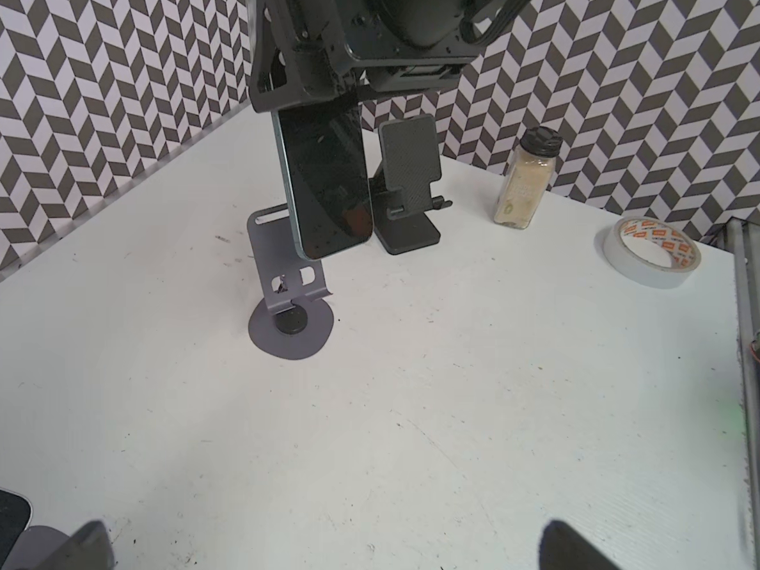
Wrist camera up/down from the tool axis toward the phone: Up.
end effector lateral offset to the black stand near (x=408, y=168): 105 mm right.
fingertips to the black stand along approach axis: 414 mm.
